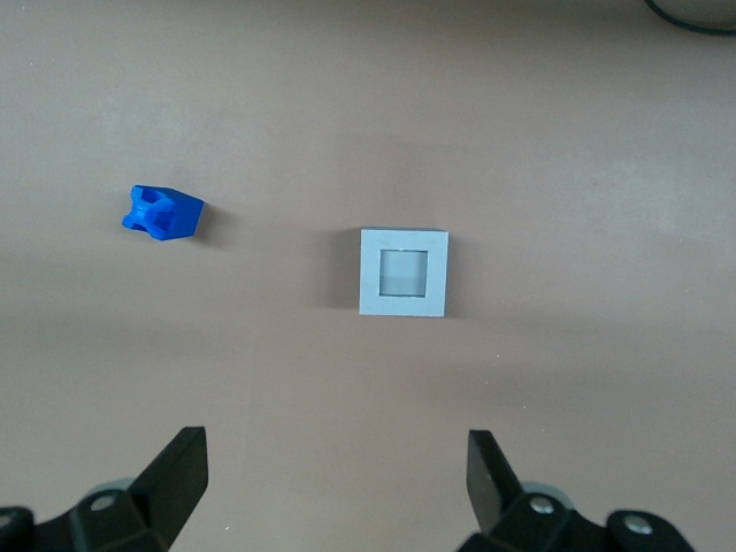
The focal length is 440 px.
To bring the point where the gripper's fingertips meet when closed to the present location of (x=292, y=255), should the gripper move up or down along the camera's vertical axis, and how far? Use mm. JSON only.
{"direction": "up", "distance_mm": 79}

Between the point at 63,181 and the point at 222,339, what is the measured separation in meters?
0.267

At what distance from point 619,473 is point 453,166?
46.2 centimetres

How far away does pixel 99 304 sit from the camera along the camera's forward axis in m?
0.548

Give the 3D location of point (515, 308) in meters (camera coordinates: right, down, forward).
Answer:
(0.178, 0.040, 0.553)

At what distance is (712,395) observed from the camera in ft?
1.871

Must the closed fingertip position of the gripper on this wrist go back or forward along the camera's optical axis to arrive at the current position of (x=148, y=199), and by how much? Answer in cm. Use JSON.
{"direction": "forward", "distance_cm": 30.0}

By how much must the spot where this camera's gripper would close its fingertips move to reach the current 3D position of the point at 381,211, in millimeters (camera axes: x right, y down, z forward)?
(19, -132, 379)

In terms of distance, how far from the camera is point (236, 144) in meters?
0.521

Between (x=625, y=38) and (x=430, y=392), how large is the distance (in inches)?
18.94

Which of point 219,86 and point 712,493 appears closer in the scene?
point 219,86

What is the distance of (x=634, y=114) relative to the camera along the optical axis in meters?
0.519

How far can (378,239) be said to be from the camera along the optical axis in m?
0.460

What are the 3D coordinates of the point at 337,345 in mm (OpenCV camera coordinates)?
(-45, 87, 559)

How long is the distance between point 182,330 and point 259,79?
0.318 metres

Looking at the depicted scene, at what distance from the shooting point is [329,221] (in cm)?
53.5

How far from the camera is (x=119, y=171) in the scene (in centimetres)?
52.5

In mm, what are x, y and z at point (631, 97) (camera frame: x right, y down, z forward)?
(304, -211, 516)

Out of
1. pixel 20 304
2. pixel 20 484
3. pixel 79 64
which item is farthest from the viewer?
pixel 20 484

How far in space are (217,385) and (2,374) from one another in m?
0.274

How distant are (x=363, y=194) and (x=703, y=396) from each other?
0.509 m

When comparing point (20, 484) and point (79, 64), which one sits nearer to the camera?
point (79, 64)

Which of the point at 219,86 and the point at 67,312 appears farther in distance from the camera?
the point at 67,312

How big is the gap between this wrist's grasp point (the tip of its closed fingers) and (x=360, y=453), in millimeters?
463

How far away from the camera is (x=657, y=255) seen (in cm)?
54.4

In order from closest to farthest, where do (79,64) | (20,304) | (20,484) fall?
(79,64) → (20,304) → (20,484)

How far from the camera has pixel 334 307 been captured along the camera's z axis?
1.809 ft
